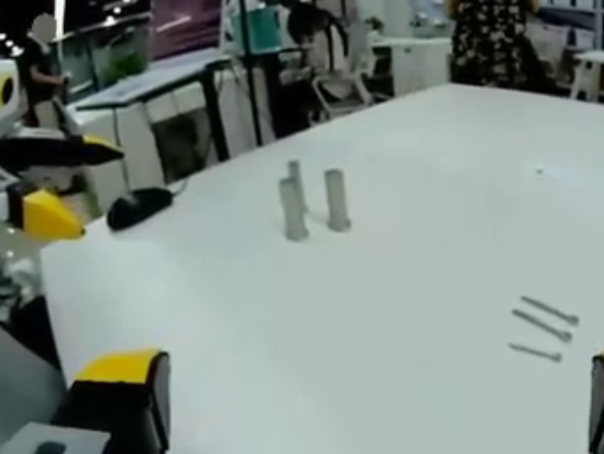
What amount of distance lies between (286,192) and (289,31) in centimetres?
211.0

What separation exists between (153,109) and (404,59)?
2.612 m

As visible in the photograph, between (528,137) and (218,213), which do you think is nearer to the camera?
(218,213)

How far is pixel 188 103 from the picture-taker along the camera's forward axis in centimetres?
198.2

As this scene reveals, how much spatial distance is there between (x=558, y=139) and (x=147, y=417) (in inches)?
28.75

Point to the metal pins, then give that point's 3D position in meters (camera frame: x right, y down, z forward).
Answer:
(337,201), at (0.037, -0.027, 0.395)

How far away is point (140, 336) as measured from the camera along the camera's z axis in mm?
304

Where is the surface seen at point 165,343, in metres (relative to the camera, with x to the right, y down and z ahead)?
(-0.118, 0.098, 0.294)

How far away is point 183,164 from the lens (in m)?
2.593

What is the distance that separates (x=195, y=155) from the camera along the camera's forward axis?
2595 millimetres

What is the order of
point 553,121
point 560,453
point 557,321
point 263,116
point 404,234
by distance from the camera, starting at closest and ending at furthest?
point 560,453 → point 557,321 → point 404,234 → point 553,121 → point 263,116

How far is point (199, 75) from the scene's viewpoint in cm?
68.3

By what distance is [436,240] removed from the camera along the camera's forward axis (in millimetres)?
362

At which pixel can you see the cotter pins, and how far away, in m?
(553,330), 0.226 m

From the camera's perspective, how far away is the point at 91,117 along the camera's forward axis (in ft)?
6.033

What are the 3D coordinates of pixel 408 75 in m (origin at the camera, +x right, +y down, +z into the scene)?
(1.046, -1.534, 3.466)

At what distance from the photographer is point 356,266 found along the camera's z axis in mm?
348

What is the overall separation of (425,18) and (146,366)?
19.183 ft

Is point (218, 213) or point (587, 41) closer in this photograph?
point (218, 213)
